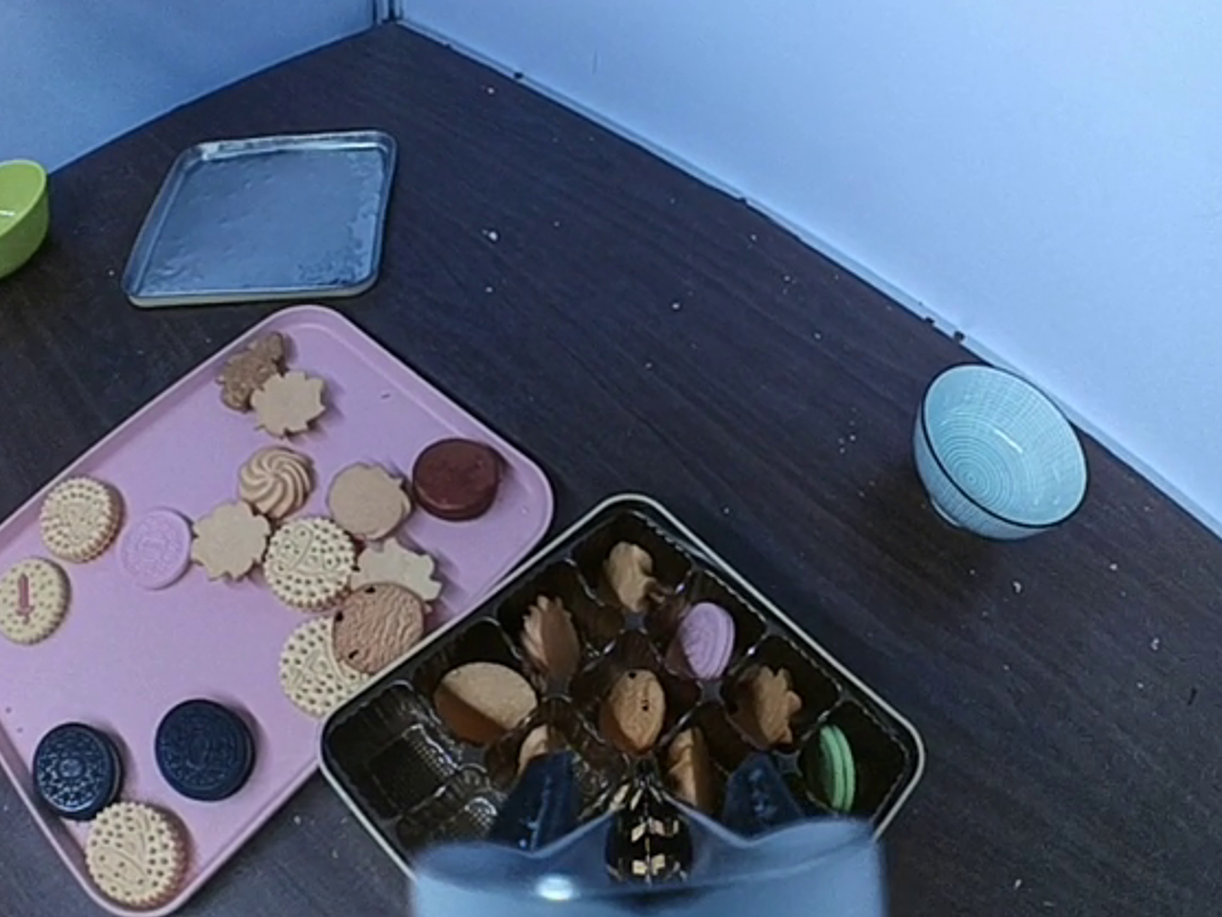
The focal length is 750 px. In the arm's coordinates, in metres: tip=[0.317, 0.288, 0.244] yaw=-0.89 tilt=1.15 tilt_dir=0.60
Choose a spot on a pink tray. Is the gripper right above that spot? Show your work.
Pink tray: pixel (132, 650)
Going straight down, the gripper lands at: (563, 884)
Offset right in the image ≈ -0.213 m
Offset up in the image ≈ 0.077 m
Image right, in the arm's axes = (cos(yaw), sin(yaw)) = (cos(-0.89), sin(-0.89)) = (0.629, -0.777)
Image up, in the arm's axes = (-sin(yaw), cos(yaw)) = (0.777, 0.629)
Move = offset right * image right + offset up * image up = -0.213 * (0.629, -0.777) + 0.077 * (0.777, 0.629) = (-0.074, 0.214) m
Goal = tip + move = (0.317, 0.288) + (-0.074, 0.214) = (0.243, 0.502) m
Length of the move = sqrt((-0.074)^2 + 0.214^2) = 0.226 m
Lined up (within 0.02 m)? 0.226 >= 0.02, so no
